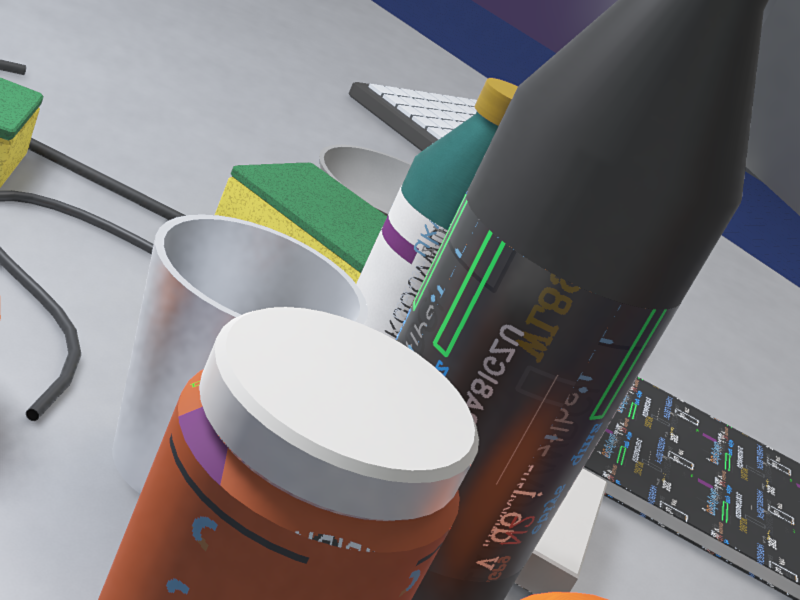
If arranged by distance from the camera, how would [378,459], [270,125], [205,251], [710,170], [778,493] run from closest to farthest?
[378,459] → [710,170] → [205,251] → [778,493] → [270,125]

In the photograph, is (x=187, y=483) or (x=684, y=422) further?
(x=684, y=422)

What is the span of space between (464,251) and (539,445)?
0.06 m

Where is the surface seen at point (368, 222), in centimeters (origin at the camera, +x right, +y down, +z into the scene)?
(-1.7, -4.2, 62.7)

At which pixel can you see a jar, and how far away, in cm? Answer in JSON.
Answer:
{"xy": [299, 469], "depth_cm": 25.0}

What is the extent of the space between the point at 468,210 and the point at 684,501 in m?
0.27

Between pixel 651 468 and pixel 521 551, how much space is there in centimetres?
21.1

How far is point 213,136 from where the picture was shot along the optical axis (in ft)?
2.46

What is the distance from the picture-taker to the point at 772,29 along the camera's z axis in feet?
17.30

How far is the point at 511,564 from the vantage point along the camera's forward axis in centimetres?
38.3

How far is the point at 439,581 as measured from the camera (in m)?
0.38

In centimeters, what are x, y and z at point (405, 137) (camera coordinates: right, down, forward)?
(0.4, -13.1, 92.1)

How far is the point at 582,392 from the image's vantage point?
347mm

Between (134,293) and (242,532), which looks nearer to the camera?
(242,532)

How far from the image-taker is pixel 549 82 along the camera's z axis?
33.2cm

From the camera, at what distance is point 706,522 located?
549 mm

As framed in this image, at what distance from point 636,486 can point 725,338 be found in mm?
304

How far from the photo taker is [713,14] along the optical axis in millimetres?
315
